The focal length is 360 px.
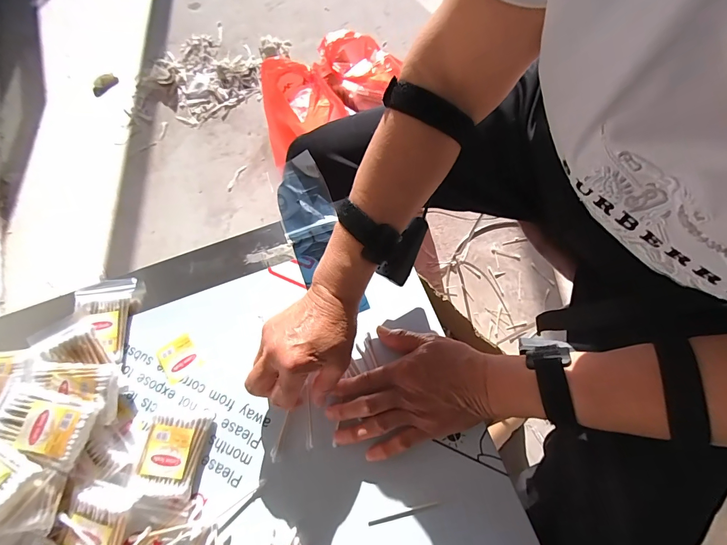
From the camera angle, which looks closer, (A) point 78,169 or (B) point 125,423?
(B) point 125,423

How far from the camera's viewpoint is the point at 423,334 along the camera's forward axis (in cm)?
36.8

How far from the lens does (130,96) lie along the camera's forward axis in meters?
1.134

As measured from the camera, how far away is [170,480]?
1.089ft

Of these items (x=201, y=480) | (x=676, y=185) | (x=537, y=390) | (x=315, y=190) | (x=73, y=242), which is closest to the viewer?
(x=676, y=185)

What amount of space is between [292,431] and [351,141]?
333 mm

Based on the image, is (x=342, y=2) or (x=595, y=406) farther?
(x=342, y=2)

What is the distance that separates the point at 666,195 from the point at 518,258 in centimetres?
72.9

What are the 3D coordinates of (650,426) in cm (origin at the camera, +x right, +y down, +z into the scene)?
(21.3, 11.4, 26.4)

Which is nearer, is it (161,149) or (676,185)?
(676,185)

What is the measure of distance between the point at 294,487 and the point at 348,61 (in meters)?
0.906

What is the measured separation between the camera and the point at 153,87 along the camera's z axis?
112.7 centimetres

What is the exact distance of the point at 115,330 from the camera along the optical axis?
1.268ft

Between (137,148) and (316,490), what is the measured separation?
1.118 metres

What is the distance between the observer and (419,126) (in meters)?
0.277

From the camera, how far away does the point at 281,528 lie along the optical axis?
32.7cm

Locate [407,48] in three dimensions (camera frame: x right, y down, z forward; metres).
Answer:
(0.140, -0.720, 1.147)

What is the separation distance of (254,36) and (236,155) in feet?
1.524

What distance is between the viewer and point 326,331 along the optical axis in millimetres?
318

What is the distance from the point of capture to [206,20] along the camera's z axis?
1.251m

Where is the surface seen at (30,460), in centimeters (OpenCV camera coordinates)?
(-28.5, 16.1, 30.5)

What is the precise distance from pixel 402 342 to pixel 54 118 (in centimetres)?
138.6

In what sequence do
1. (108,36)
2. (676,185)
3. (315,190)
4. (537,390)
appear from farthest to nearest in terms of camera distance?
(108,36)
(315,190)
(537,390)
(676,185)
